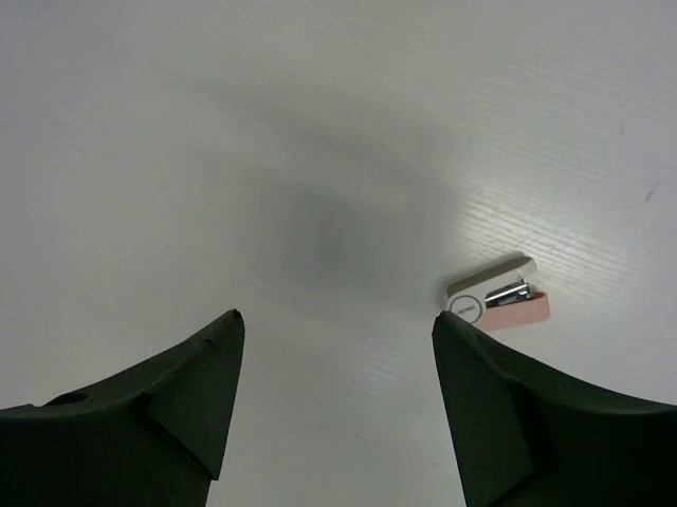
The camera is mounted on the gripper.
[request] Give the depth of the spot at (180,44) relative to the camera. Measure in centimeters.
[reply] 30.5 cm.
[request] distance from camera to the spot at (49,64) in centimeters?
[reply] 32.7 cm.
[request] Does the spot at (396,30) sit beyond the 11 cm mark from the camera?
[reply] Yes.
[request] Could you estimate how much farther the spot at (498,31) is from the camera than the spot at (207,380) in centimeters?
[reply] 15.9 cm.
